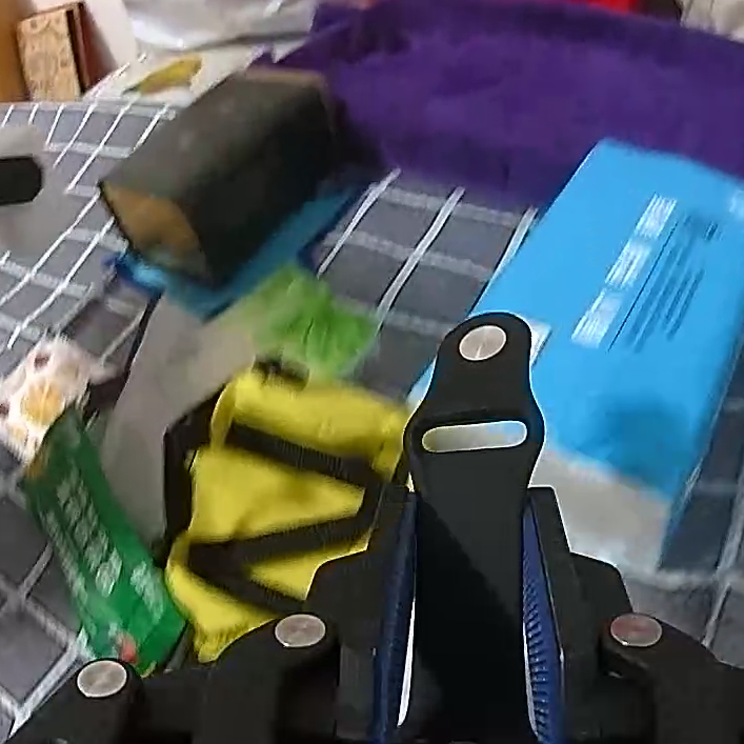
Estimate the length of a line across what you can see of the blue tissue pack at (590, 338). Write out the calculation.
Real span ~ 8.6 cm
Opposite edges: (480, 298), (725, 389)
Span in the image = sqrt((725 - 480)**2 + (389 - 298)**2) = 261 px
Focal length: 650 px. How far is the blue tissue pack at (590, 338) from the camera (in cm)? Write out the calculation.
Depth = focal length * real span / span in the image = 650 * 8.6 / 261 = 21.4 cm
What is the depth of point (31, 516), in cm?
23.5
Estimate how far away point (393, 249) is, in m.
0.322
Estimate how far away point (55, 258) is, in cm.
35.4
